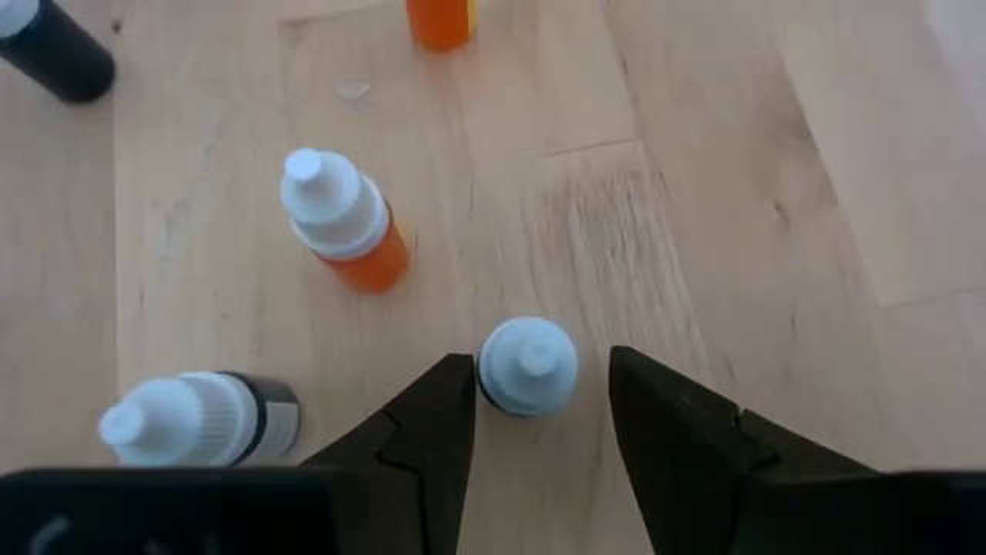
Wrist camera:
**Question:** If the photo were rotated a quarter turn clockwise, would the dark bottle at (50, 47) end up nearer the top or bottom?
**Answer:** Top

**Question:** Which side of the frame, right or left, would you cut away to lose the orange bottle at (336, 207) while keeping the dark bottle at (50, 47)?
**Answer:** Right

**Question:** Hit the orange bottle at (336, 207) from its right side, as seen in the image: would it move toward the picture's middle?
**Answer:** No

